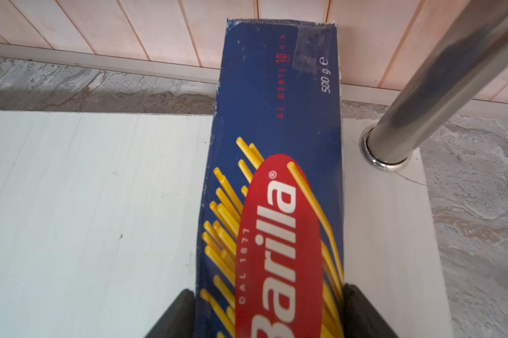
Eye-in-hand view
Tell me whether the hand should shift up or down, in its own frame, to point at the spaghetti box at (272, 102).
up
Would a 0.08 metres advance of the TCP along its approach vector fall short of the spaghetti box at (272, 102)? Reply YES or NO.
NO
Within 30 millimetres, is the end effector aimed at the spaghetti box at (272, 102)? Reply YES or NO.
NO
